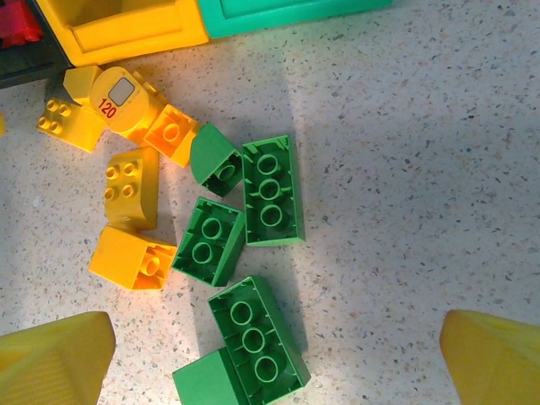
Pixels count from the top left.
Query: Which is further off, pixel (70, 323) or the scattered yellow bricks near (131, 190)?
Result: the scattered yellow bricks near (131, 190)
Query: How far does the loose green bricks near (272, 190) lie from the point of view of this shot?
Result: 207 millimetres
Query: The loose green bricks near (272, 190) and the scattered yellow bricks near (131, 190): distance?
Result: 99 millimetres
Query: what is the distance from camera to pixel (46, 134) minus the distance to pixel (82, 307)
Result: 56 millimetres
